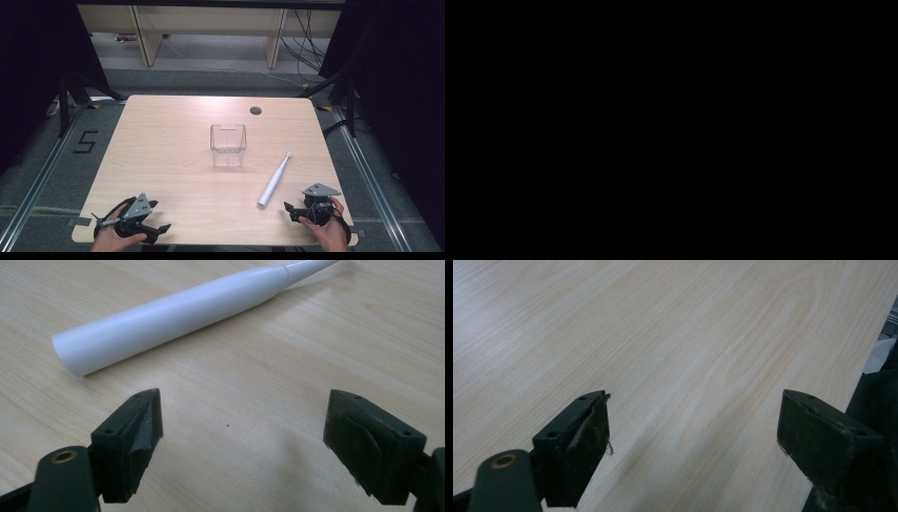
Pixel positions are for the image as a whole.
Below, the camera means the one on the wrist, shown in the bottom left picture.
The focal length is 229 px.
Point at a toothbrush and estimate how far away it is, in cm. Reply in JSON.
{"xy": [173, 316], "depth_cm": 13.6}
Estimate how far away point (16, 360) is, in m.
0.140
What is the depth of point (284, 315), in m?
0.164
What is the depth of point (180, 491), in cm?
11.0
